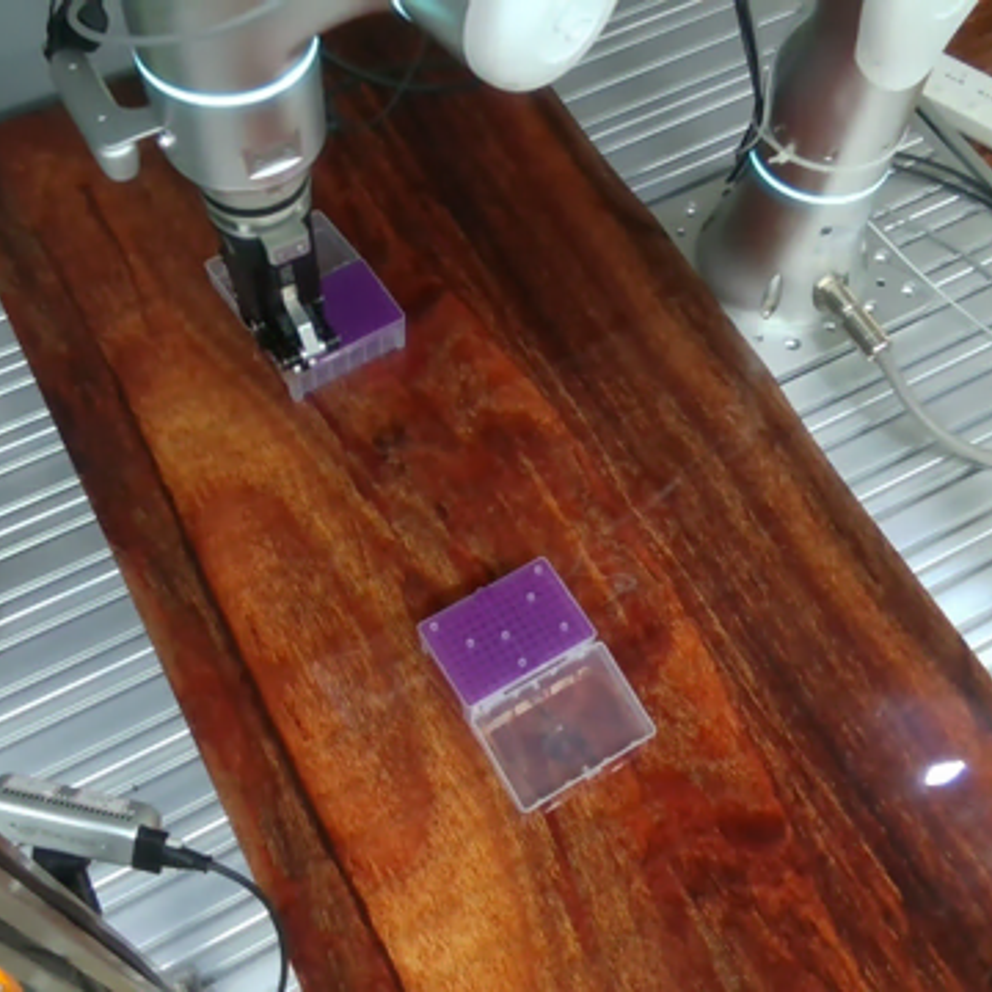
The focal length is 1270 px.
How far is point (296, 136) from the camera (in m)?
0.72
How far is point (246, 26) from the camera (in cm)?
63.9
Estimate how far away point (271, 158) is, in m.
0.72
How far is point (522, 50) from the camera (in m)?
0.63
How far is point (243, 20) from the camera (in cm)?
63.6
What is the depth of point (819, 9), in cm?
94.3
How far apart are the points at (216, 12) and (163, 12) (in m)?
0.03
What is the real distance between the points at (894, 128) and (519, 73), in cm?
49.4
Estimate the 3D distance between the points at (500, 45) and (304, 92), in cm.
14.0
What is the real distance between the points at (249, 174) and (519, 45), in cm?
18.9
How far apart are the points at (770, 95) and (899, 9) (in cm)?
16.7
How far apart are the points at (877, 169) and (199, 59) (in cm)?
62.7
